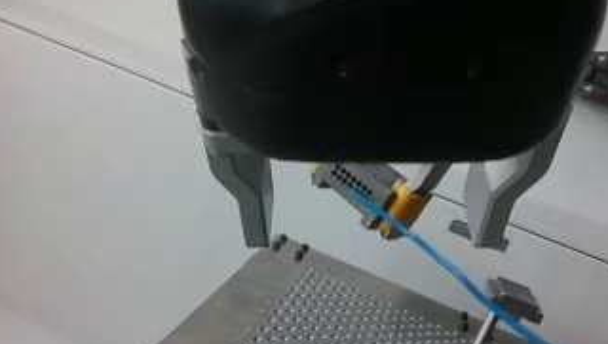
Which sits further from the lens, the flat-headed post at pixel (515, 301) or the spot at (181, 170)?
spot at (181, 170)
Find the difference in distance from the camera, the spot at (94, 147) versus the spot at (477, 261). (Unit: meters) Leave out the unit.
0.17
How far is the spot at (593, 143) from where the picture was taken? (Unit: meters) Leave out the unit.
1.27
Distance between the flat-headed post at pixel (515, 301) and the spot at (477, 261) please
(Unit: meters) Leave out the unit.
0.67
